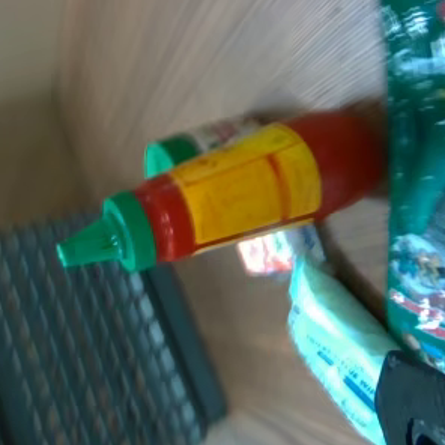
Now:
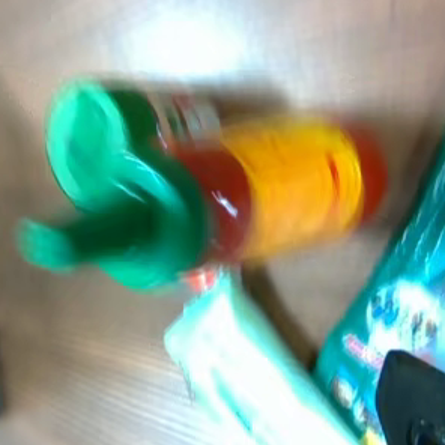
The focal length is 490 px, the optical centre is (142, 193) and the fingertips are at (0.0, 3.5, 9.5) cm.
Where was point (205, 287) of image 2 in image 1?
[289, 271]
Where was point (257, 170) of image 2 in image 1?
[194, 187]
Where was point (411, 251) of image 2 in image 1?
[403, 206]
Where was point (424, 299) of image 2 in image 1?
[427, 247]
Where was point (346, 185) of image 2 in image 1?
[294, 173]
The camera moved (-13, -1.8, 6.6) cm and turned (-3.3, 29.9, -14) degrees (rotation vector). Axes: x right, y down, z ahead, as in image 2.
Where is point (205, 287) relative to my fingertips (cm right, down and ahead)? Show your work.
Match in image 1: (289, 271)
Lens distortion: small
With the camera's turn undone = (289, 271) rotated by (3.3, -29.9, 14) degrees = (10, 243)
Disparity in x = 10 − 205 = -195 px
Pixels from centre = 10 − 142 = -132 px
Depth = (focal length × move right − pixels from centre × move ahead) / disparity = (490 × (-13) − (-132) × 6.6) / (-195) = (-6370 − (-871.2)) / (-195) = -5498.8 / (-195) = 28.2 cm
Right of the camera = (x − centre x) × depth / focal length = (205 − 142) × 28.2 / 490 = 3.6 cm
Down from the camera = (y − centre y) × depth / focal length = (287 − 193) × 28.2 / 490 = 5.4 cm
Offset = (right, down, depth) − fingertips = (3.6, 5.4, 28.2) − (0.0, 3.5, 9.5) = (3.6, 1.9, 18.7) cm
Would the fingertips close on that exact spot? no
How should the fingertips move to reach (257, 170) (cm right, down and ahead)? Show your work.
Match in image 1: (194, 187)
Lens distortion: small
With the camera's turn undone = (194, 187) rotated by (3.3, -29.9, 14) degrees = (-68, 137)
Disparity in x = -68 − 257 = -325 px
Pixels from centre = -68 − 142 = -210 px
Depth = (focal length × move right − pixels from centre × move ahead) / disparity = (490 × (-13) − (-210) × 6.6) / (-325) = (-6370 − (-1386)) / (-325) = -4984 / (-325) = 15.3 cm
Right of the camera = (x − centre x) × depth / focal length = (257 − 142) × 15.3 / 490 = 3.6 cm
Down from the camera = (y − centre y) × depth / focal length = (170 − 193) × 15.3 / 490 = -0.7 cm
Offset = (right, down, depth) − fingertips = (3.6, -0.7, 15.3) − (0.0, 3.5, 9.5) = (3.6, -4.2, 5.8) cm
Would the fingertips close on that exact spot? no
